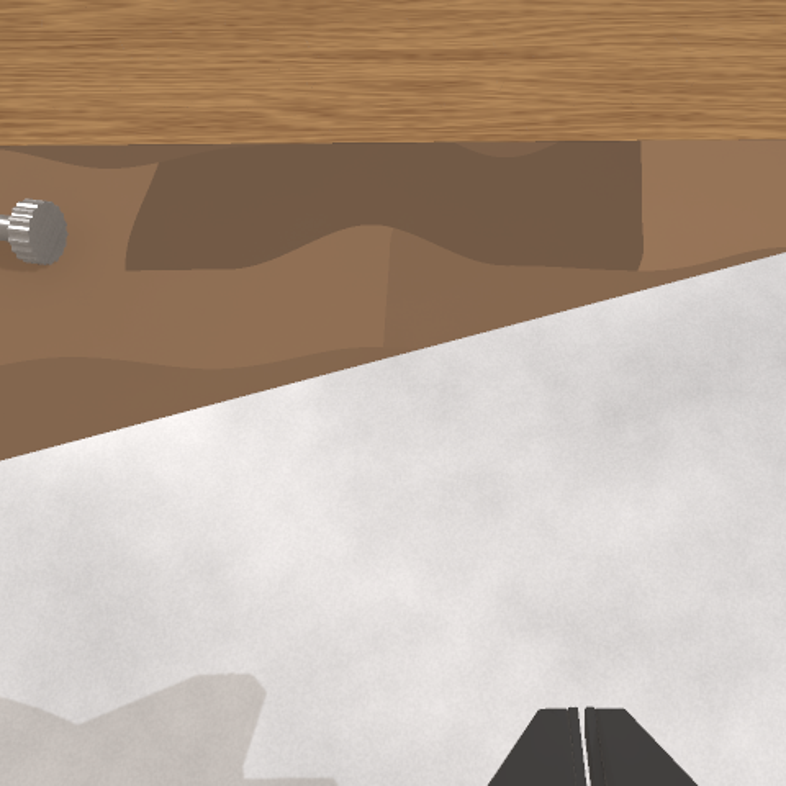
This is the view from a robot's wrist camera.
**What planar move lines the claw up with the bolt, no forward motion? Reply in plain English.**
The lateral and vertical move bringing the gripper in line with the bolt is 152 millimetres left and 50 millimetres up.

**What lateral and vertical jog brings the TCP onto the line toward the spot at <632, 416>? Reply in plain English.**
To line the gripper up with the spot at <632, 416>, it should move 25 millimetres right and 1 millimetre up.

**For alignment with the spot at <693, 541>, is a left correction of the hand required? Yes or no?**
no

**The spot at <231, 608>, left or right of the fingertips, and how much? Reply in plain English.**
The lateral shift required before the jaws line up with the spot at <231, 608> is 83 millimetres left.

